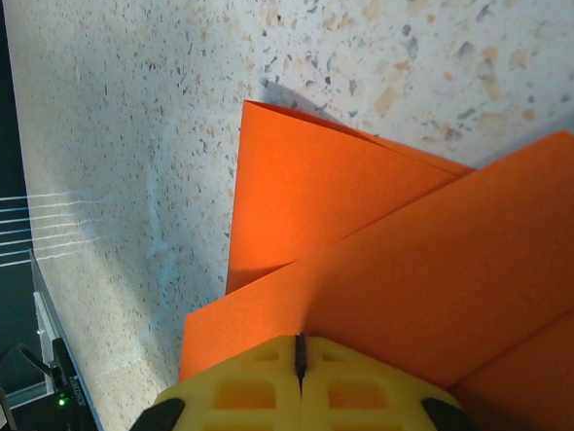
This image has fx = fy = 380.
(1) From where this photo was taken, how far away is point column 247, row 27 (centimetres)?
Solution: ~9.9 cm
(2) Tell me the distance from the viewpoint to point column 418, row 17. In centimetres, please.
Solution: ~6.3 cm
(3) i need the depth for point column 303, row 55
In centimetres, please.
Solution: ~8.5 cm
(4) So how far away from us is point column 126, row 218 in this picture (centimetres)?
Solution: ~20.1 cm
(5) Check whether the distance from the camera to point column 252, row 341 is below 5 cm. True or false?
Solution: False
